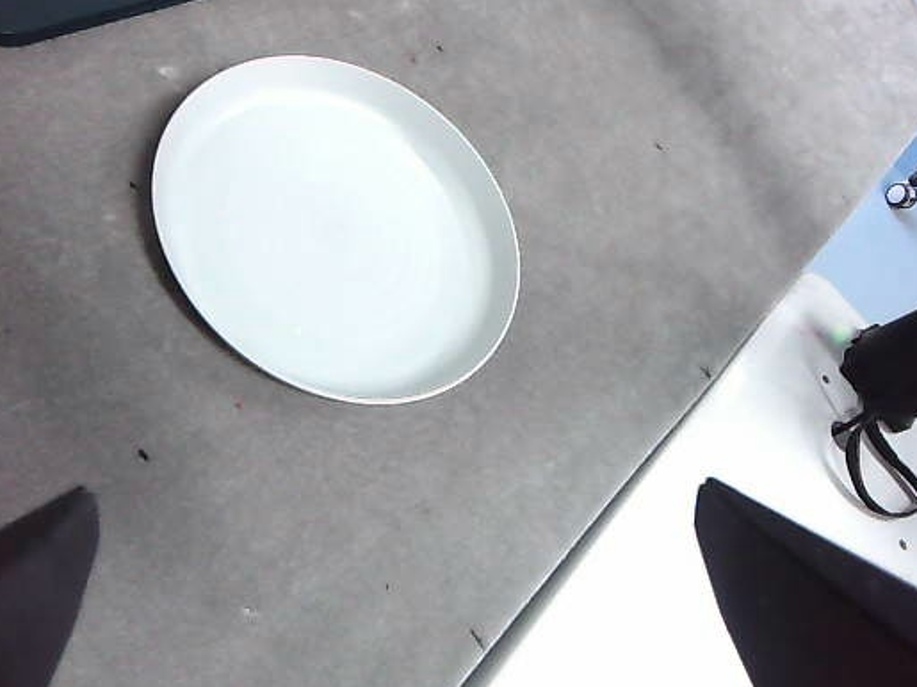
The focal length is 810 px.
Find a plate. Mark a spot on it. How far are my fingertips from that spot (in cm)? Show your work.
Where the fingertips would meet: at (406, 504), depth ≈ 12.3 cm
Plate: at (337, 230), depth ≈ 39.8 cm
Ahead = object depth − fingertip depth = 39.8 − 12.3 = 27.5 cm
Right of the fingertips ≈ -3.2 cm
Down from the fingertips ≈ -6.9 cm
Distance = √(ahead² + right² + down²) = √(27.5² + (-3.2)² + (-6.9)²) = 28.5 cm
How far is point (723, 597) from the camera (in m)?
0.11
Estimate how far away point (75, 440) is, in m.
0.31
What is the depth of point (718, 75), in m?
0.62
